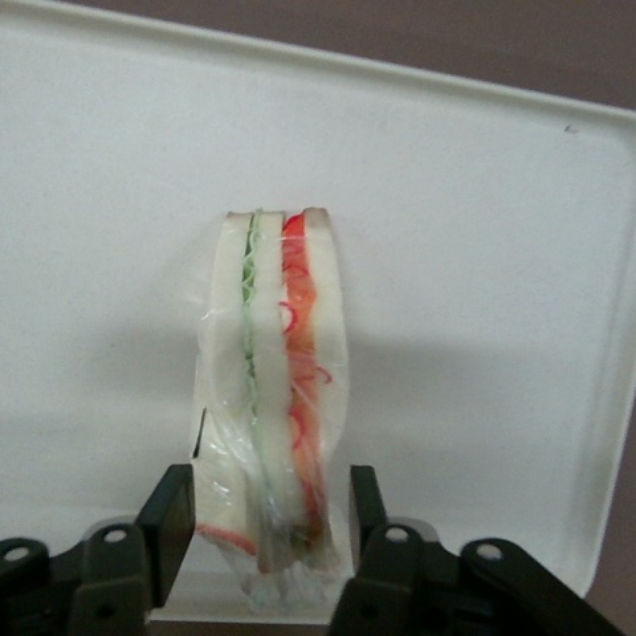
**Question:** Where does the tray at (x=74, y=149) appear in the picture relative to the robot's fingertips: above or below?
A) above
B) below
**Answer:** A

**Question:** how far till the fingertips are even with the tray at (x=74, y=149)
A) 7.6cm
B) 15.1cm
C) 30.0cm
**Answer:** A

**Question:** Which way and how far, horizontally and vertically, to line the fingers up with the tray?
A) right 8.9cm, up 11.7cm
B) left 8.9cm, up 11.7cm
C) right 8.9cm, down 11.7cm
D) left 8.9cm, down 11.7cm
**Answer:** B

